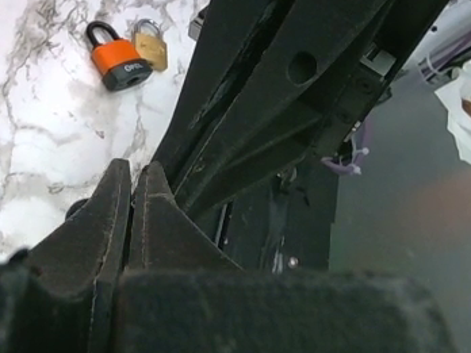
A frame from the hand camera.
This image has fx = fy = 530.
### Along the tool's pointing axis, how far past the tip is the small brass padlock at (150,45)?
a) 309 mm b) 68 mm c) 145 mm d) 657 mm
a

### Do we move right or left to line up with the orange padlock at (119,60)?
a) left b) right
a

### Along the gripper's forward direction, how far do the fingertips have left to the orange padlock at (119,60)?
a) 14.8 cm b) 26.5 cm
b

